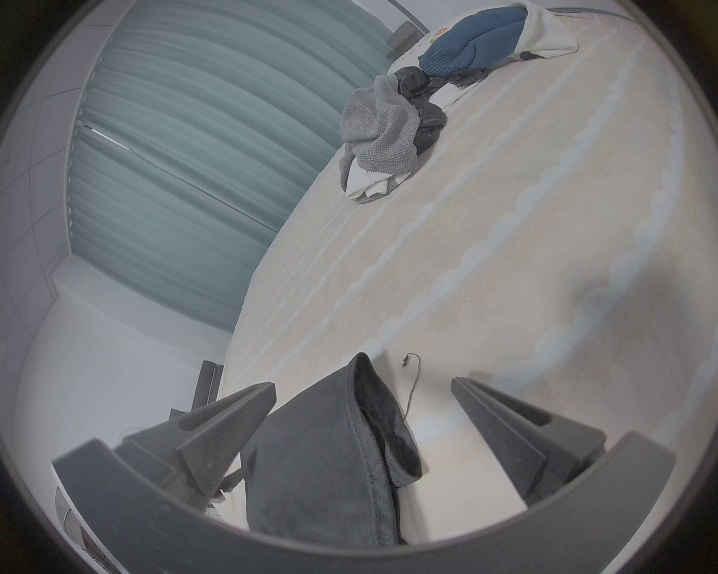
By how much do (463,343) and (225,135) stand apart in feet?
5.364

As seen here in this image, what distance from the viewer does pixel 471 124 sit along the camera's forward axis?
0.173 m

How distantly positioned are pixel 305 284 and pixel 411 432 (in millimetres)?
296

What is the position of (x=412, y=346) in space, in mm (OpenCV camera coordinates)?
(38, 42, 133)

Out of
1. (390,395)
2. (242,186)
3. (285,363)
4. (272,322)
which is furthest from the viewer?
(242,186)

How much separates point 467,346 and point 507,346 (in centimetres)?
2.3

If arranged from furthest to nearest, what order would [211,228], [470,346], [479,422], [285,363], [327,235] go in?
[211,228] > [327,235] > [285,363] > [470,346] > [479,422]

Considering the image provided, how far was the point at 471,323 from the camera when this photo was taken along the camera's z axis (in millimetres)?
108

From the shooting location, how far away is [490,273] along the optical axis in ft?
0.358

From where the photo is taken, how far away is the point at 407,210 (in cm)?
20.4

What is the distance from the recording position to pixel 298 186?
1274 millimetres

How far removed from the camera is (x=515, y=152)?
117 mm

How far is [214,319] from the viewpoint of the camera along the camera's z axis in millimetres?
2008

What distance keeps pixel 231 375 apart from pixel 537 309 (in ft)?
2.755

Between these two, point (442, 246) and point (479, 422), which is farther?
point (442, 246)

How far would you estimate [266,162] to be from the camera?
43.94 inches

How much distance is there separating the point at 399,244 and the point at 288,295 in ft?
0.977

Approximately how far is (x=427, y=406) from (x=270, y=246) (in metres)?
1.318

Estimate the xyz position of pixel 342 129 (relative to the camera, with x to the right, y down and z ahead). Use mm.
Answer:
(-29, -275, 279)

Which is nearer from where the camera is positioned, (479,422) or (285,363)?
(479,422)

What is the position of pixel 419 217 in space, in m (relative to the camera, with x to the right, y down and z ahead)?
(0.061, -0.071, 0.183)

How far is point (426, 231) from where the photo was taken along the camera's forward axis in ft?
0.552

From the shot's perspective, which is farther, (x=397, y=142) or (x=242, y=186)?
(x=242, y=186)
